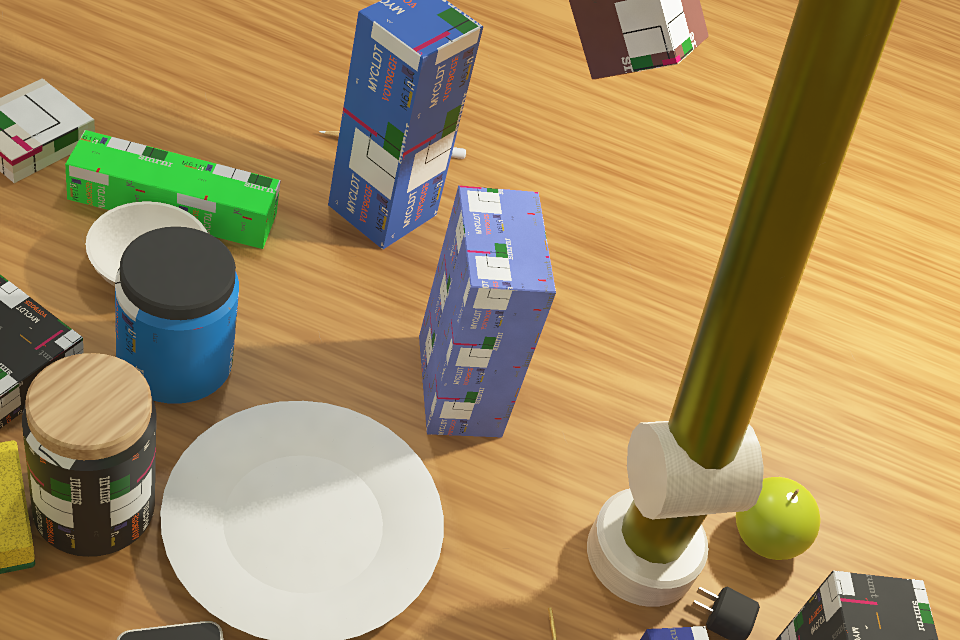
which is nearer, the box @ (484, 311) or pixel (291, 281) box @ (484, 311)
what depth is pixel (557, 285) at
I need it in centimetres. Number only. 111.5
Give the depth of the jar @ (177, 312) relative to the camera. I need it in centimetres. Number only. 87.1
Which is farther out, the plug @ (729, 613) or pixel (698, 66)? pixel (698, 66)
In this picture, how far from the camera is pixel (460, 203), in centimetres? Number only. 90.3
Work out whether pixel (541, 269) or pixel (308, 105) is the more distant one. pixel (308, 105)
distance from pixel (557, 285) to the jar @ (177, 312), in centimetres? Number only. 37.1
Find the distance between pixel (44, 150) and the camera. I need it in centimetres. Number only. 106.7
